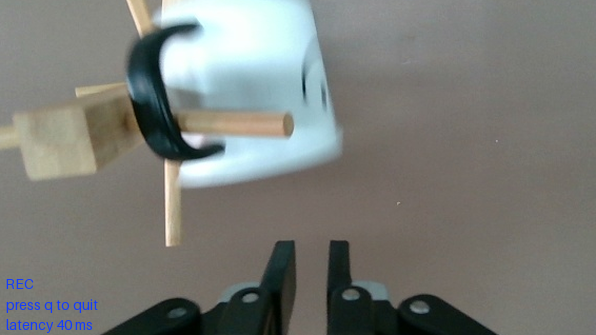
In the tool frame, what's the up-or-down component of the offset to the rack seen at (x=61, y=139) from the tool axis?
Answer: 5.2 cm up
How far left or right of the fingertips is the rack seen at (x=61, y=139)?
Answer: 9.3 cm to the left
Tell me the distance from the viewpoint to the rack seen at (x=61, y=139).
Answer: 15.2 cm
